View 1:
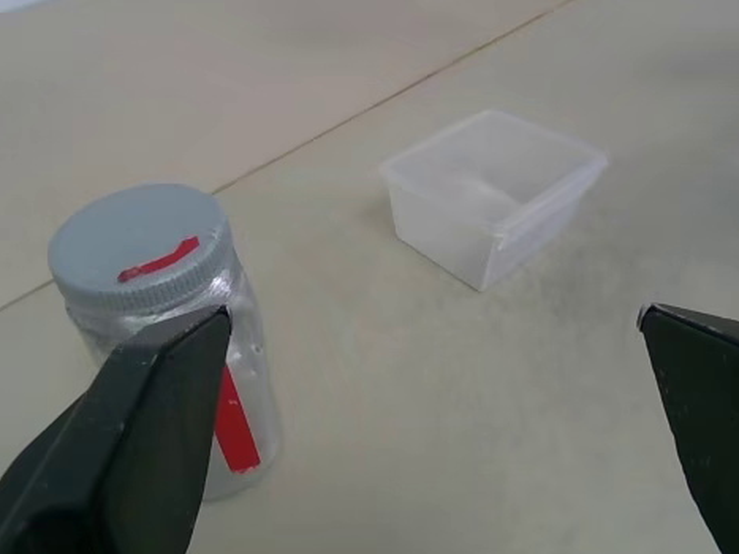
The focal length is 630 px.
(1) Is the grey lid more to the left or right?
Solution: left
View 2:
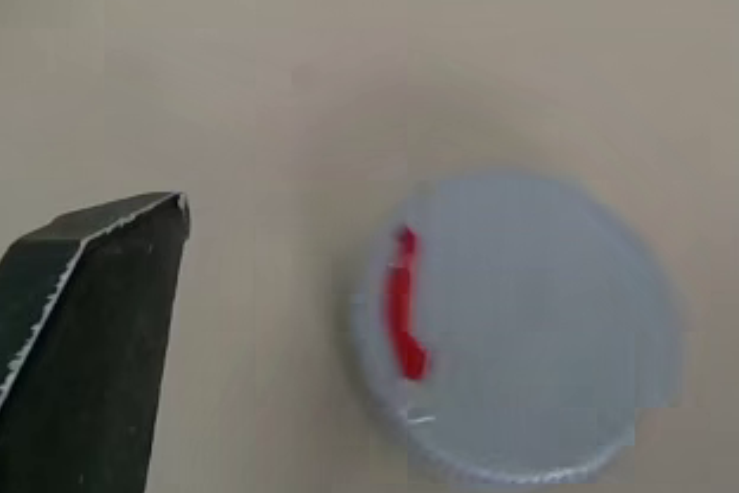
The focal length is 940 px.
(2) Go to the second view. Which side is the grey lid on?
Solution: right
